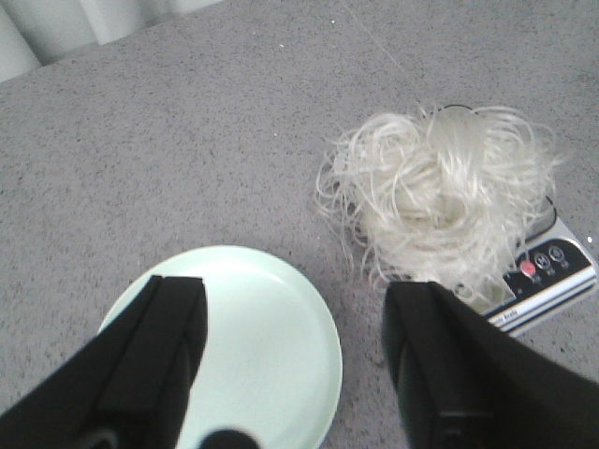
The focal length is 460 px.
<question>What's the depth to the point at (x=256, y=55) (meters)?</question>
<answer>0.511 meters</answer>
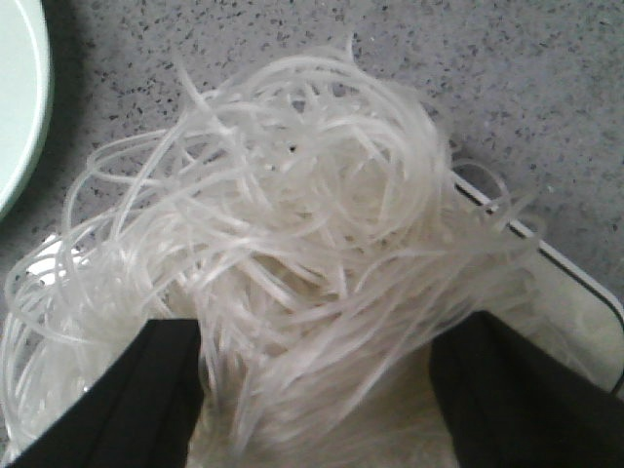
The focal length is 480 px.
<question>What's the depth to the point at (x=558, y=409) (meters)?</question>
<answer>0.076 meters</answer>
